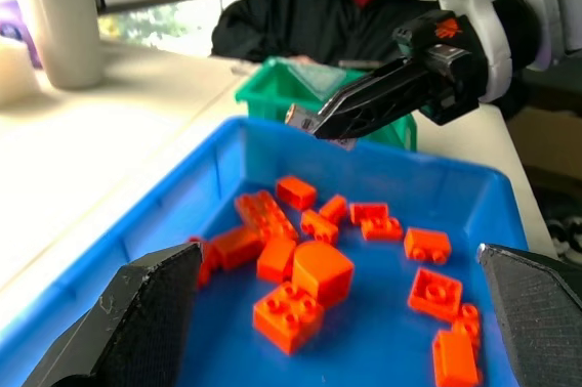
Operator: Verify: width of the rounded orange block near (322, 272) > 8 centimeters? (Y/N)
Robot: N.
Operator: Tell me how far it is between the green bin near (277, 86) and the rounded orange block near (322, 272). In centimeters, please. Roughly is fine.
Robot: 28
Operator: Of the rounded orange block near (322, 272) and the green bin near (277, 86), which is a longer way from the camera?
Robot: green bin
